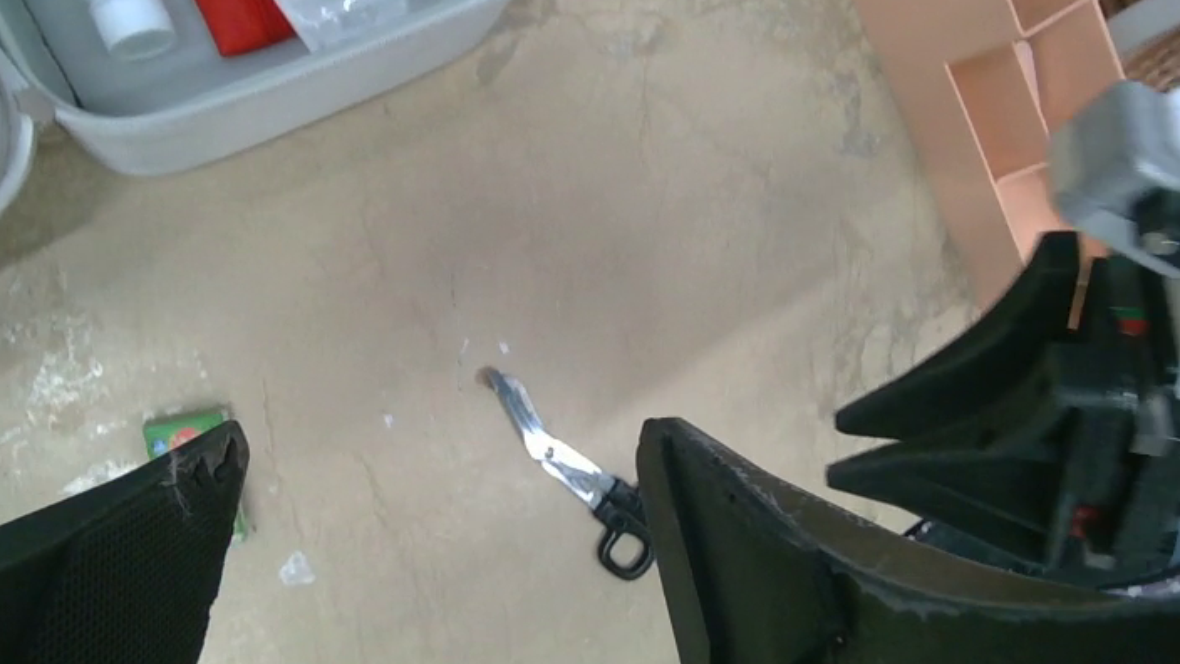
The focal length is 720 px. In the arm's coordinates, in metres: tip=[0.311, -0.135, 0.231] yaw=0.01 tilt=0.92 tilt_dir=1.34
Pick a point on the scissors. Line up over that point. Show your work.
Scissors: at (609, 495)
Where the gripper would land: (345, 385)
Offset right in the picture ≈ 0.145 m
Offset up in the picture ≈ -0.062 m
Picture right, in the arm's axes = (cos(yaw), sin(yaw)) = (cos(0.01), sin(0.01)) = (1.000, 0.010)
Picture up, in the arm's axes = (-sin(yaw), cos(yaw)) = (-0.010, 1.000)
Move = offset right · picture right + offset up · picture up = 0.145 · (1.000, 0.010) + (-0.062) · (-0.010, 1.000) = (0.146, -0.061) m
New position = tip + move = (0.311, -0.135) + (0.146, -0.061) = (0.457, -0.196) m
Distance to move = √(0.146² + (-0.061)²) = 0.158 m
Lined up before moving (within 0.02 m)? 0.158 ≥ 0.02, so no
